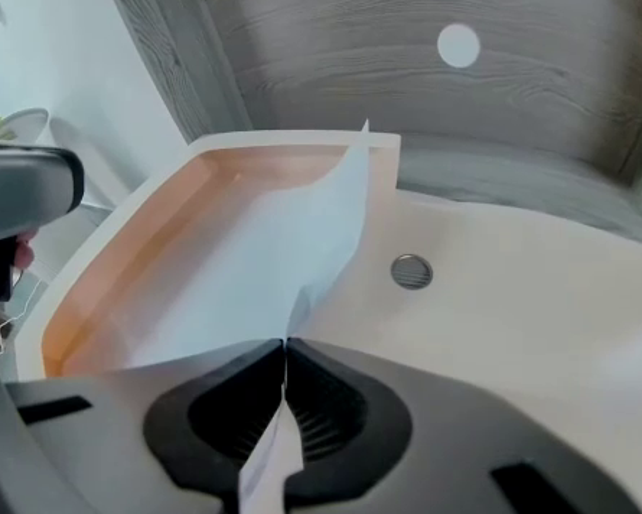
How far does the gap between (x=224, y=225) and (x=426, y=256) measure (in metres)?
0.18

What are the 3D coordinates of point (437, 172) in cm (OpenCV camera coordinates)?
(12.7, -8.7, 21.3)

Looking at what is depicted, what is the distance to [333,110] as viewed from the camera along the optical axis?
0.27 meters

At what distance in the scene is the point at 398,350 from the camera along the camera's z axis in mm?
127

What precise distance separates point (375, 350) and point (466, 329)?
5.8 centimetres

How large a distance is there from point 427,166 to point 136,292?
32.7 centimetres

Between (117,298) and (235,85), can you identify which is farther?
(235,85)

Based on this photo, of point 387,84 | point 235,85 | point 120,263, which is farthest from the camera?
point 235,85

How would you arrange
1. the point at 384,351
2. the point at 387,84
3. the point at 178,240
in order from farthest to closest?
the point at 387,84, the point at 178,240, the point at 384,351

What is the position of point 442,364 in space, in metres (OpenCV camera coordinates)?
(0.072, 0.063, 0.117)

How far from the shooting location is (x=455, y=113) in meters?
0.23

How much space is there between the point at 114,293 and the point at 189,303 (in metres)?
0.09

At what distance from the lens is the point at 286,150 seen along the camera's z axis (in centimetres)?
17.9

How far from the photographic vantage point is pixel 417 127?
0.26 m

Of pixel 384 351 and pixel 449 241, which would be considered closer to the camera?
pixel 384 351

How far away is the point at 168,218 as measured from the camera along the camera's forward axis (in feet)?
0.60

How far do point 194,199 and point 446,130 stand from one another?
327 millimetres

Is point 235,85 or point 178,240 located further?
point 235,85

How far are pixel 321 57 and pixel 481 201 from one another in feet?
0.82

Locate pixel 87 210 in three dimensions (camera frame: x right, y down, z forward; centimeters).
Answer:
(-111.2, -20.1, 68.2)

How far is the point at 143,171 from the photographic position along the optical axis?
1.076 ft

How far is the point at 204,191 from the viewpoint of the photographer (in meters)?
0.21

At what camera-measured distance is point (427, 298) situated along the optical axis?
14.1cm
